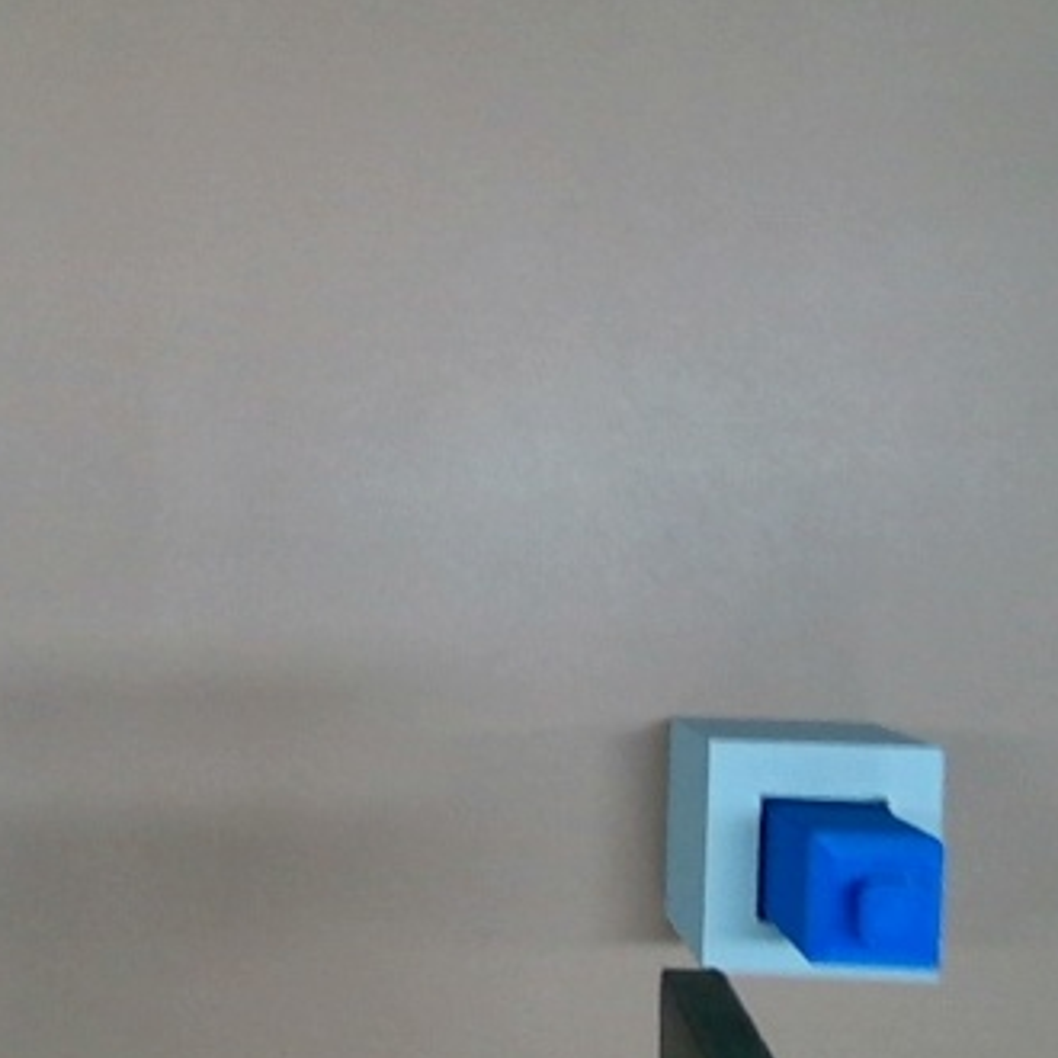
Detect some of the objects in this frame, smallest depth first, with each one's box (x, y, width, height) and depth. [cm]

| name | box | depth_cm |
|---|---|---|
| blue cube | [760, 798, 183, 173] | 43.2 |
| light blue square block | [667, 718, 279, 263] | 48.7 |

